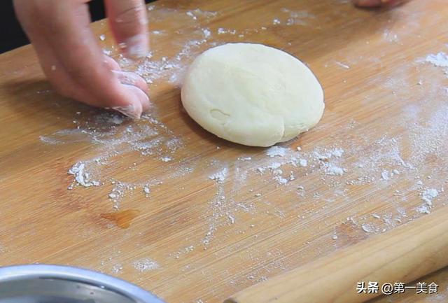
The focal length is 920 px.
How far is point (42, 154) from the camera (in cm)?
52.1
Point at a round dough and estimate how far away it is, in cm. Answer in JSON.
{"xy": [253, 94], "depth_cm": 53.2}
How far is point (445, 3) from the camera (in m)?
0.634
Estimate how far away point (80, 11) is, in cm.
50.5
